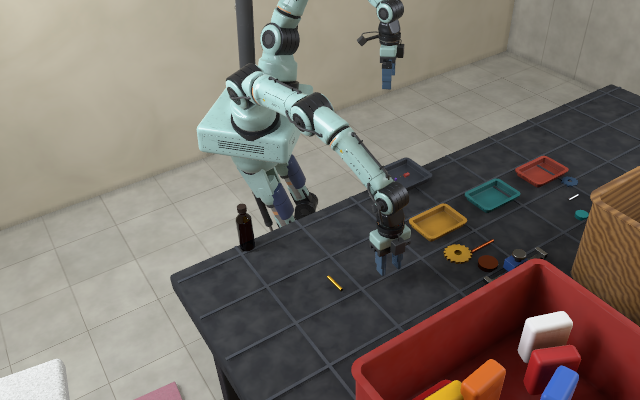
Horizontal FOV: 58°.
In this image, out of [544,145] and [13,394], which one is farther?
[544,145]

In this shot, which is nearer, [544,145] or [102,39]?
[544,145]

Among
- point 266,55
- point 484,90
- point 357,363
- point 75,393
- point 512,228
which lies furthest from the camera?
point 484,90

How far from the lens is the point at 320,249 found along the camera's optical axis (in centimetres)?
163.6

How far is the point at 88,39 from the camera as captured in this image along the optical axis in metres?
2.660

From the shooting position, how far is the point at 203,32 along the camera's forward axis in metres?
2.948

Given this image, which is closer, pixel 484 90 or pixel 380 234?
pixel 380 234

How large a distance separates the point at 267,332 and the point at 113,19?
1904mm

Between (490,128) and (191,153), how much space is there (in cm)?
177.0

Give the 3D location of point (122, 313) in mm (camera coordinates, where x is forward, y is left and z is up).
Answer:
(2430, 829, -477)

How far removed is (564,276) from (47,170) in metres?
2.511

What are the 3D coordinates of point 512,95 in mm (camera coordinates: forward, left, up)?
(3784, -1259, 683)

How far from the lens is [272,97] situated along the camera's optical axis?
1.539 m

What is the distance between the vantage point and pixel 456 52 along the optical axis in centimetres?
404.7

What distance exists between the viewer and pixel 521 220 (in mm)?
1700

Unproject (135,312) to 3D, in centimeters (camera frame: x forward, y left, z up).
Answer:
(243.1, 77.5, -47.3)

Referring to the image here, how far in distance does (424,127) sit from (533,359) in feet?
8.221

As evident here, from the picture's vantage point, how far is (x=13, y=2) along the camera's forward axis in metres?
2.421

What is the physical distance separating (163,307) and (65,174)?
0.984m

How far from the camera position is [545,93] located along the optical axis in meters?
3.787

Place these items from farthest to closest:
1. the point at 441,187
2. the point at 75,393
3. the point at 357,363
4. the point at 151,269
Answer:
the point at 151,269 > the point at 75,393 > the point at 441,187 > the point at 357,363

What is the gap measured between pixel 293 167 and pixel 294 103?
2.295ft

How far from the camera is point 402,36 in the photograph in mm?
3697
